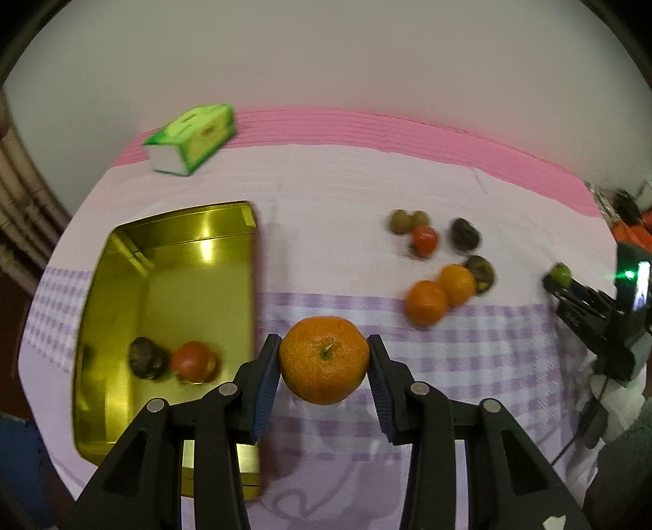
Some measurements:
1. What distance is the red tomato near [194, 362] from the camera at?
16.0 cm
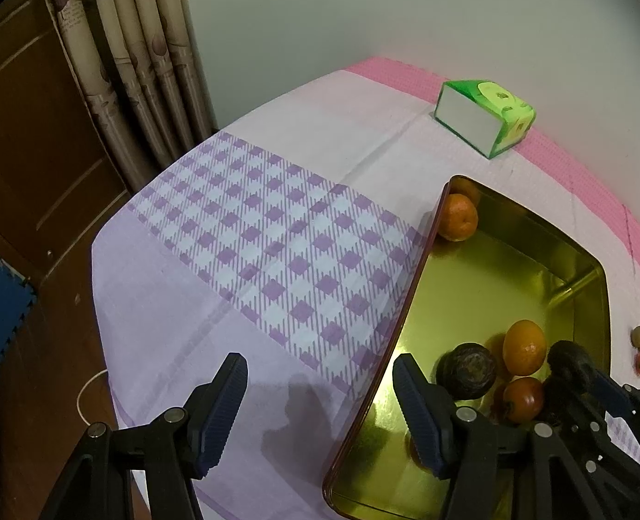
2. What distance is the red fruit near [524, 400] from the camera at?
13.1 cm
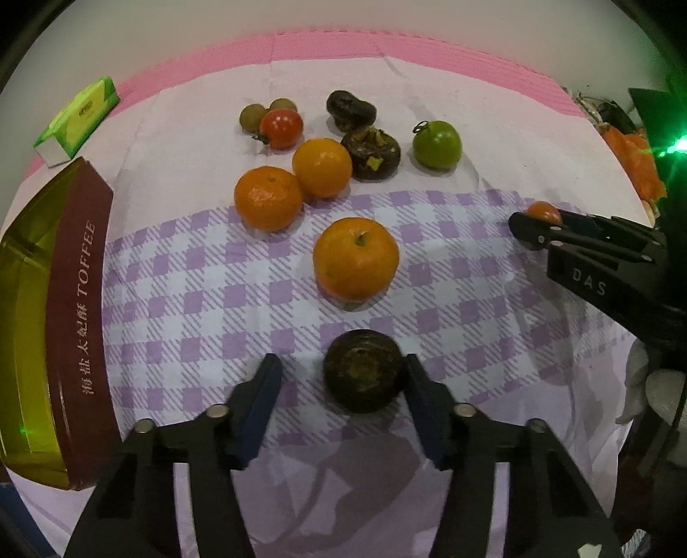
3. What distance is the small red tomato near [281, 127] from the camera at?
15.1 cm
